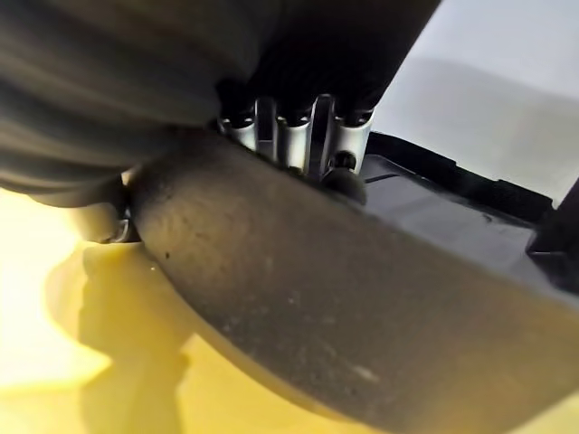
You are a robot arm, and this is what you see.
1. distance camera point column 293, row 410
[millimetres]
95 mm.
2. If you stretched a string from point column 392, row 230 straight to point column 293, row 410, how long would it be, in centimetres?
7.1 cm.
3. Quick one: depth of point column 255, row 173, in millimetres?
68 mm.
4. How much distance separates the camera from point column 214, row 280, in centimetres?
8.0 cm.
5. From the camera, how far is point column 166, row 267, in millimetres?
88 mm.
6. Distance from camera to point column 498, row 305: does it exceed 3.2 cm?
Yep.
